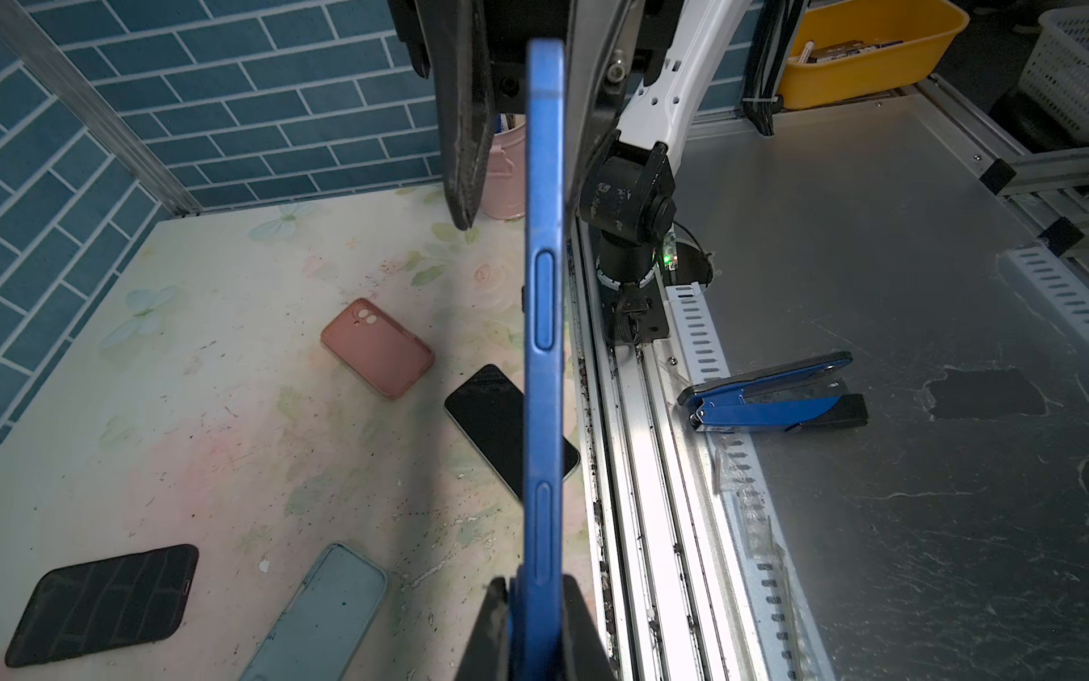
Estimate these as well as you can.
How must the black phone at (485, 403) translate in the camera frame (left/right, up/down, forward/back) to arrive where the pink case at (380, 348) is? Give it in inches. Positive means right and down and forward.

(-5, -2, 2)

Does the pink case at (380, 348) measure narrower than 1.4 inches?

No

